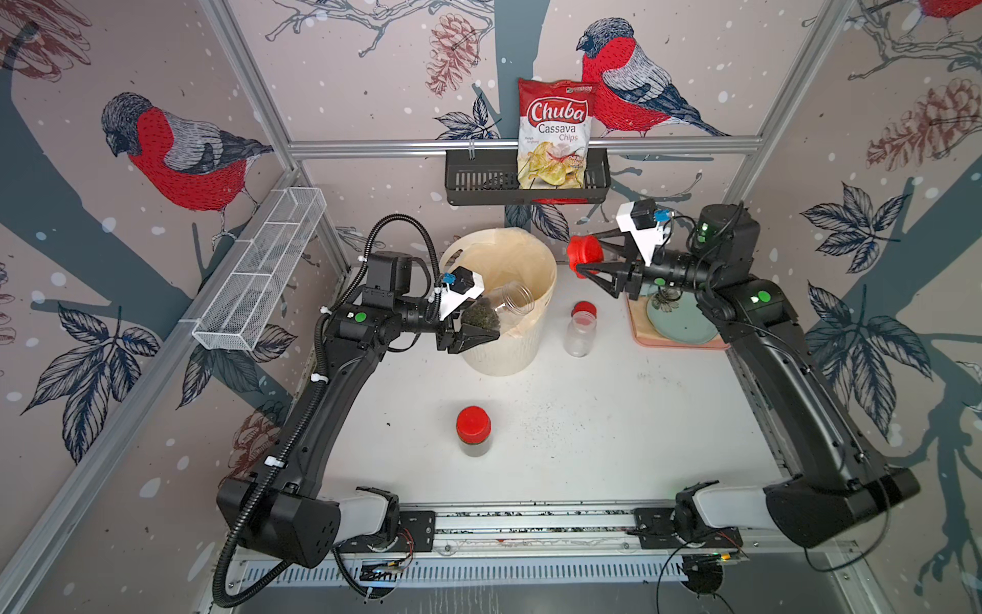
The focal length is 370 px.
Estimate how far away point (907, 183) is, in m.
0.631
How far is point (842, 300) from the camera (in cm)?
76.0
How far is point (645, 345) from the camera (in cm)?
103.9
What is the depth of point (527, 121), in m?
0.876
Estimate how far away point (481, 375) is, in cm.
97.5
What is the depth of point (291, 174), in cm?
96.9
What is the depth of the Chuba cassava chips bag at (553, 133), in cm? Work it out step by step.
Endpoints: (517, 133), (589, 133)
Actual size ≈ 17.1 cm
Apparent size = 589 - 517 = 72 px
Distance = focal length · actual size / apparent size = 370 · 17.1 / 72 = 87.9 cm
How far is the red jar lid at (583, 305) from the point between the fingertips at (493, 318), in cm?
52.9
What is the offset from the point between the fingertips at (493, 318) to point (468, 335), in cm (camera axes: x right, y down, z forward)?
-3.8, 2.3, -7.2
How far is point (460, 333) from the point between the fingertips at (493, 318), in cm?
9.2
